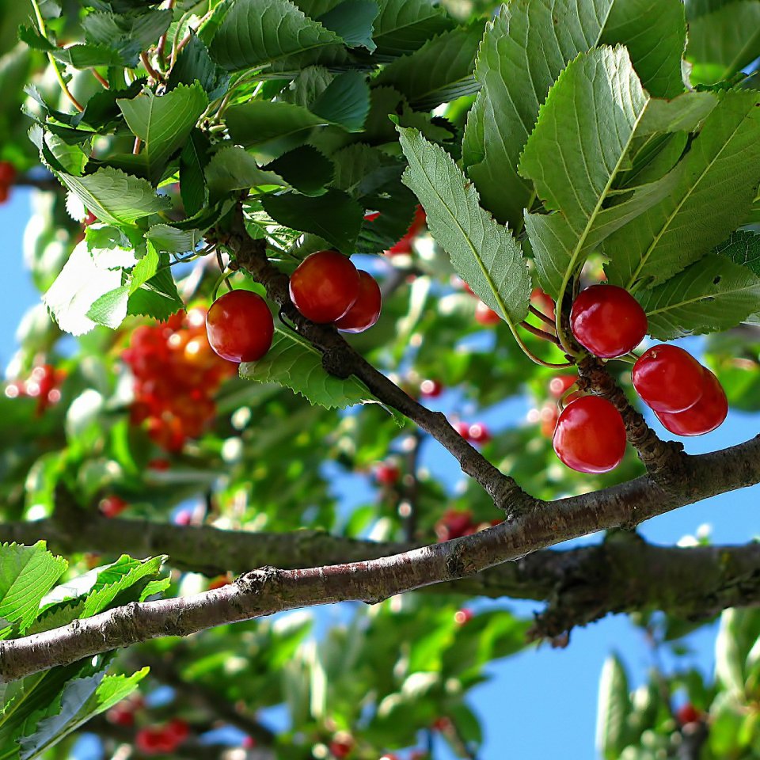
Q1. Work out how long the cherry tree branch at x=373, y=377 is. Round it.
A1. It comes to about 12 centimetres.

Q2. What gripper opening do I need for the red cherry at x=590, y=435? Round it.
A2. About 2 centimetres, judging by the image.

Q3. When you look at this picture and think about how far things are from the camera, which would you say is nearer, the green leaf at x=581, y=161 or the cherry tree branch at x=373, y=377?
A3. That would be the green leaf.

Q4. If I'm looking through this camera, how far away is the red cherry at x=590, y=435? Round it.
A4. Somewhere near 38 centimetres.

